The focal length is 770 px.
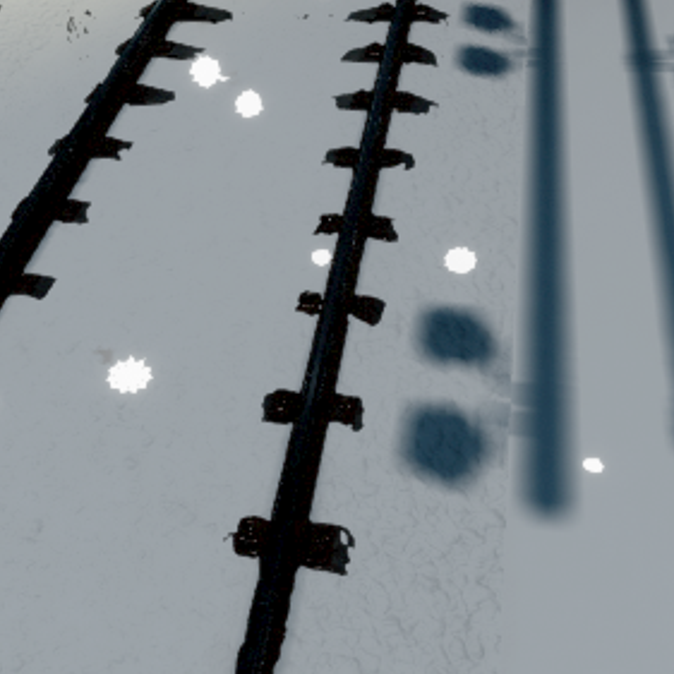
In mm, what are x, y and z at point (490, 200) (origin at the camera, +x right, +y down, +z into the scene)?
(1006, -849, 5554)

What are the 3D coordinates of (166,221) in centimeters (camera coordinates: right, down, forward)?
(-115, -72, 531)

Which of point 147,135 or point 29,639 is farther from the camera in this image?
point 147,135

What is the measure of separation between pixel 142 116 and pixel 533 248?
3178mm

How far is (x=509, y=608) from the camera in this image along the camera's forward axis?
331 centimetres

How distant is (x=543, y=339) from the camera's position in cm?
463

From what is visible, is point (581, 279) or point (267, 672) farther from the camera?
point (581, 279)

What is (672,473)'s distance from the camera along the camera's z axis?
389 cm

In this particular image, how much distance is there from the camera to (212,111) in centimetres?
641

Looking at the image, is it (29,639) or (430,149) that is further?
(430,149)

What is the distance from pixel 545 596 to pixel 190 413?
196 centimetres

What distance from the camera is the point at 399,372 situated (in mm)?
4210

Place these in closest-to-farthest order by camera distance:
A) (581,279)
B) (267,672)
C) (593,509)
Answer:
(267,672) → (593,509) → (581,279)

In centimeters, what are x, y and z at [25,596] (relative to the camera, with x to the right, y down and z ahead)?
(-139, 114, 316)

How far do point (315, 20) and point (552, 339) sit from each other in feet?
14.0

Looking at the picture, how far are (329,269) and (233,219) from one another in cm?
88

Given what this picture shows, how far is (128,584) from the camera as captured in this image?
3201 mm

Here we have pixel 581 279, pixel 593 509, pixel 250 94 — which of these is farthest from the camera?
pixel 250 94

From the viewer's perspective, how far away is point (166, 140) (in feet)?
20.0

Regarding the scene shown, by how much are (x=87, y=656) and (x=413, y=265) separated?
9.89 ft

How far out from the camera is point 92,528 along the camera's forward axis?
11.3ft

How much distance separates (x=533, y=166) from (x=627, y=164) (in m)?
0.65

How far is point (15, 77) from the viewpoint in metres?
7.16
